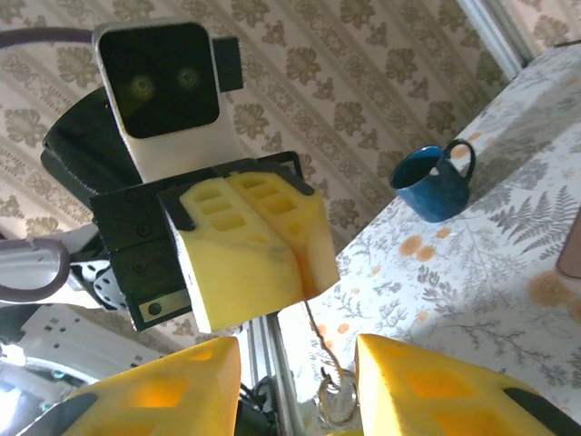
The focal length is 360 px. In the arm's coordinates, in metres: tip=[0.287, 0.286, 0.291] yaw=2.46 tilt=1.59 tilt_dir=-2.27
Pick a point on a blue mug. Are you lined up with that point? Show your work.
Blue mug: at (427, 179)
Spot straight below the gripper: below the picture
Gap right in the picture ≈ 0.085 m
Gap up in the picture ≈ 0.389 m
Picture right, in the arm's axes = (cos(yaw), sin(yaw)) = (cos(2.46), sin(2.46)) = (-0.777, 0.630)
Picture up, in the arm's axes = (-sin(yaw), cos(yaw)) = (-0.630, -0.777)
Move = gap right * picture right + gap up * picture up = 0.085 * (-0.777, 0.630) + 0.389 * (-0.630, -0.777) = (-0.311, -0.249) m
Target = tip + move = (0.287, 0.286) + (-0.311, -0.249) = (-0.024, 0.037) m
Length of the move = sqrt((-0.311)^2 + (-0.249)^2) = 0.398 m
Lined up (within 0.02 m)? 0.398 >= 0.02, so no
